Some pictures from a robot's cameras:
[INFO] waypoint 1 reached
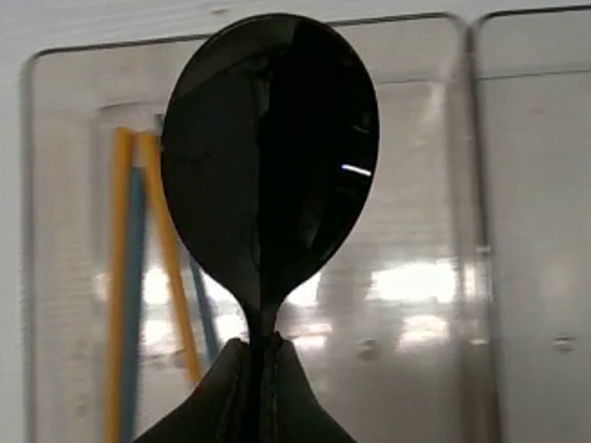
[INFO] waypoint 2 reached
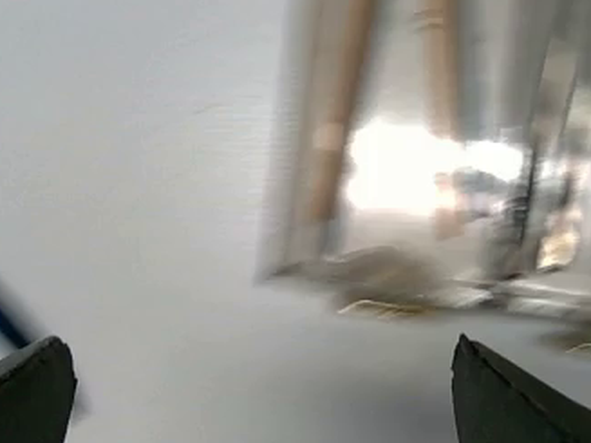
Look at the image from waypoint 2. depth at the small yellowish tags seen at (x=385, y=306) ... 310 millimeters
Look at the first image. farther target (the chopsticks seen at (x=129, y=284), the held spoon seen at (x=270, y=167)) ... The chopsticks
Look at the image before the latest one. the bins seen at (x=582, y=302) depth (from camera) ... 285 millimeters
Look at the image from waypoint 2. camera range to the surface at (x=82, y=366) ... 342 millimeters
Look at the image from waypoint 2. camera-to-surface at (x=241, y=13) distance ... 330 millimeters
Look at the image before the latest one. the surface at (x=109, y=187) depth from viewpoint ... 311 millimeters
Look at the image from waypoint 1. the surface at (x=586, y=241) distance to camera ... 289 millimeters
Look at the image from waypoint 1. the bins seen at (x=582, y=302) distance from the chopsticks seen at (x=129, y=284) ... 188 millimeters
